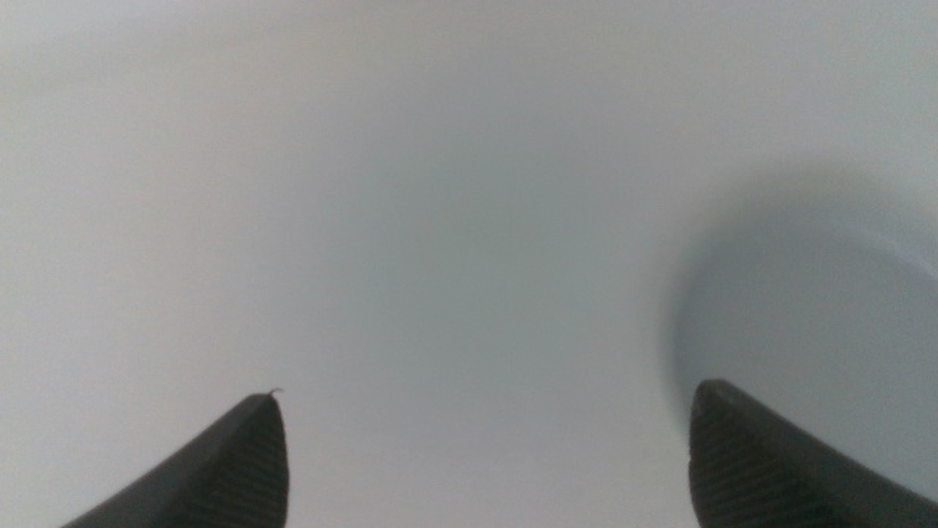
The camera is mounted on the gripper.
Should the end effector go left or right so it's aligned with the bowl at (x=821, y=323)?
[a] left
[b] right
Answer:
b
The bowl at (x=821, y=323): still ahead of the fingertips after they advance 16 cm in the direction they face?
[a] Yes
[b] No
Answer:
a
